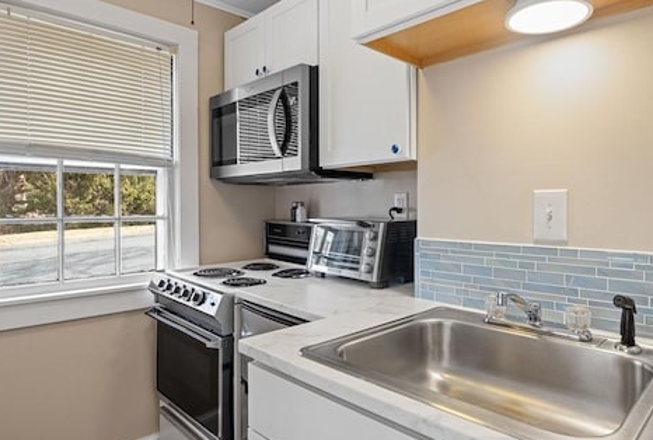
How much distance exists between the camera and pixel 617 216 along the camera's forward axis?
3.40 ft

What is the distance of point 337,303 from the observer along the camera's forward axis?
4.86ft

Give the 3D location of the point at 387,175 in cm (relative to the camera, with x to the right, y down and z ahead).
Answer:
(30, -22, 206)

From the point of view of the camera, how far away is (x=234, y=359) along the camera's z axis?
5.48 ft

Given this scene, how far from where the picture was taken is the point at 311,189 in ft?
8.25

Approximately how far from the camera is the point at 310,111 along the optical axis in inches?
72.8

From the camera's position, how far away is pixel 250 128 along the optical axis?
7.07 ft

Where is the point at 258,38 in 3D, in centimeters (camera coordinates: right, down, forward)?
(-34, -94, 222)

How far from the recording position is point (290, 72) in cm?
190

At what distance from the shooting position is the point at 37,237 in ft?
6.82

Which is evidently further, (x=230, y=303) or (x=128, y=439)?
(x=128, y=439)

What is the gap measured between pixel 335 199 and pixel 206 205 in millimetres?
743

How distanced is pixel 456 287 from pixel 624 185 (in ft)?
1.92

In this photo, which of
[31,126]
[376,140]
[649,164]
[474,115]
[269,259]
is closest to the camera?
[649,164]

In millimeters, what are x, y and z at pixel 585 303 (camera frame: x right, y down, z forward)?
(694, 223, 1076)

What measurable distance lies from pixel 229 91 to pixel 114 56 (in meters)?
0.56

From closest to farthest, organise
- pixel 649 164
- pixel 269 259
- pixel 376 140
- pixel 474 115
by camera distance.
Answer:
pixel 649 164
pixel 474 115
pixel 376 140
pixel 269 259

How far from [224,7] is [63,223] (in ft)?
4.74

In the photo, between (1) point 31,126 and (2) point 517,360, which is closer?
(2) point 517,360

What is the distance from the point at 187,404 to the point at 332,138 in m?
1.31

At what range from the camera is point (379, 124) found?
159cm

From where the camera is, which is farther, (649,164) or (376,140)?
(376,140)

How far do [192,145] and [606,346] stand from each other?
2.14 metres
